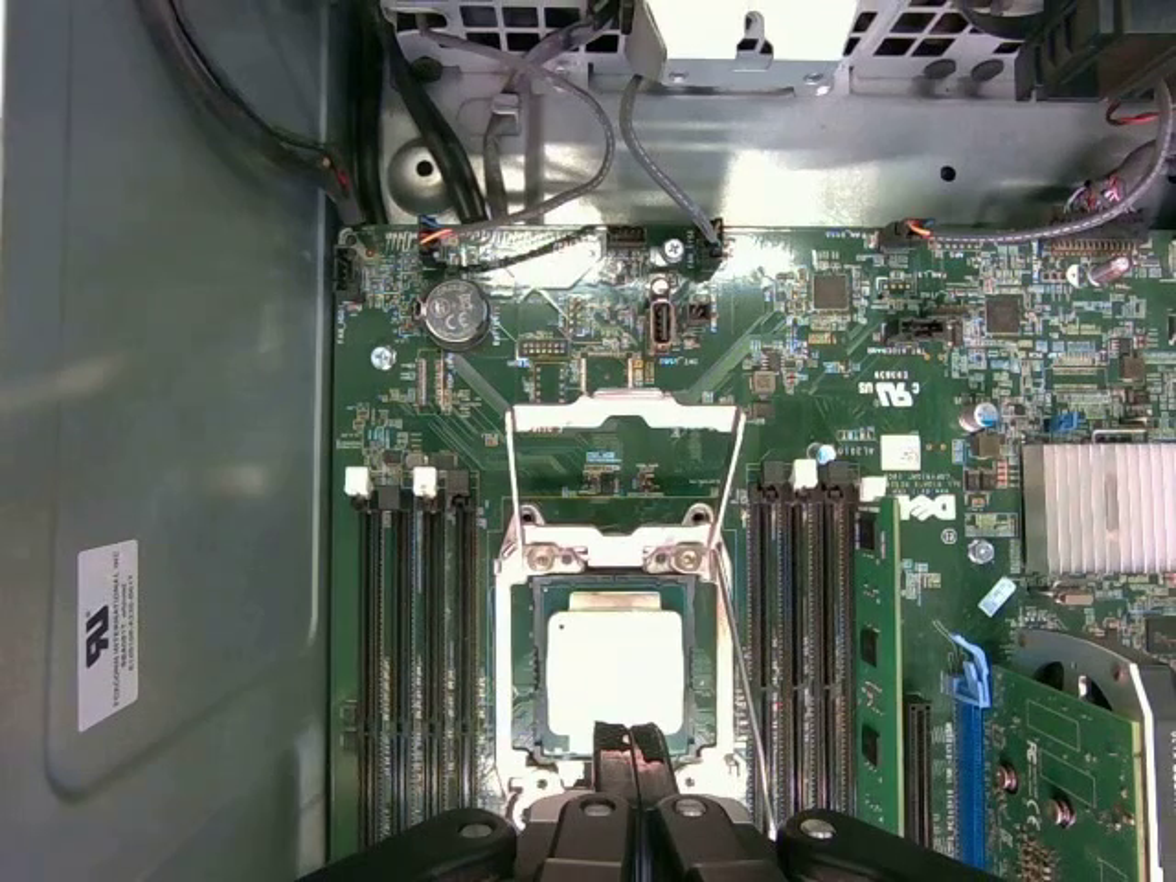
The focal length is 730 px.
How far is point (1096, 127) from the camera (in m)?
0.257
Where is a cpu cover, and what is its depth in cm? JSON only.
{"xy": [625, 403], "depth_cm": 18.1}
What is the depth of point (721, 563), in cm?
22.9
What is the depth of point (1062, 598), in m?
0.236
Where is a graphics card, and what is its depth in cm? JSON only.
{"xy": [1086, 770], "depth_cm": 17.9}
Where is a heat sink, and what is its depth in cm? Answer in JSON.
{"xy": [1097, 506], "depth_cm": 23.0}
